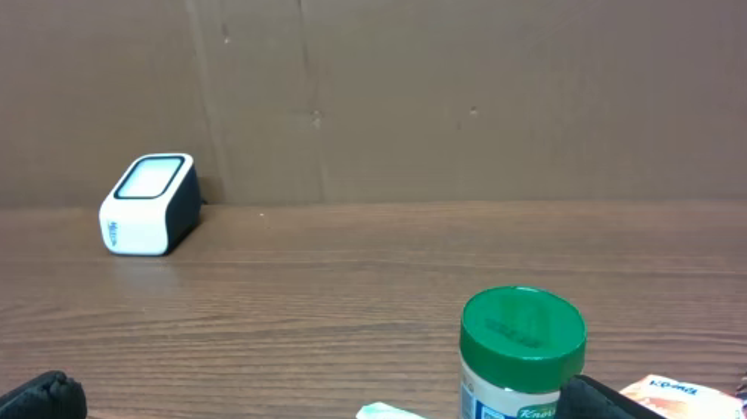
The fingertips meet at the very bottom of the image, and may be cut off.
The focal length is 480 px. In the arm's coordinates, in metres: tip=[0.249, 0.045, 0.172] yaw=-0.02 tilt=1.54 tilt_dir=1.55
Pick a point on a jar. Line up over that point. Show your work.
Jar: pixel (521, 360)
Where the gripper would land: below the picture
Error right in the picture ≈ 0.086 m
Error up in the picture ≈ 0.115 m
Picture right, in the arm's axes = (cos(yaw), sin(yaw)) = (cos(-0.02), sin(-0.02)) = (1.000, -0.020)
Picture up, in the arm's axes = (-sin(yaw), cos(yaw)) = (0.020, 1.000)
Move = error right × picture right + error up × picture up = 0.086 × (1.000, -0.020) + 0.115 × (0.020, 1.000) = (0.088, 0.113) m
Goal = tip + move = (0.249, 0.045) + (0.088, 0.113) = (0.337, 0.158) m
Distance to move = √(0.088² + 0.113²) = 0.143 m
Lined up before moving (within 0.02 m)? 0.143 ≥ 0.02, so no
